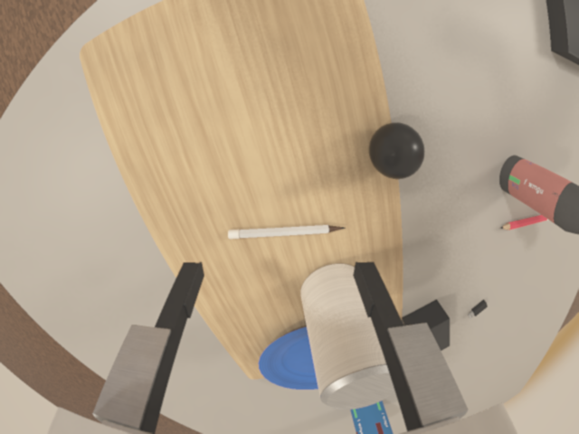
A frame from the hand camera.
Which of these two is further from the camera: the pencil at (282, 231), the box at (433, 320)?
box
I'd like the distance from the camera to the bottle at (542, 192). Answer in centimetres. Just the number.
16.9
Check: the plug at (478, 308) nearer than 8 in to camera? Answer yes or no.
no
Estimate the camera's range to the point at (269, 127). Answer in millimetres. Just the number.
190
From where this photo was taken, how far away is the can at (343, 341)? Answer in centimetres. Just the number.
17.1
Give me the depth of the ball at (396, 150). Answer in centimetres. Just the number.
16.5
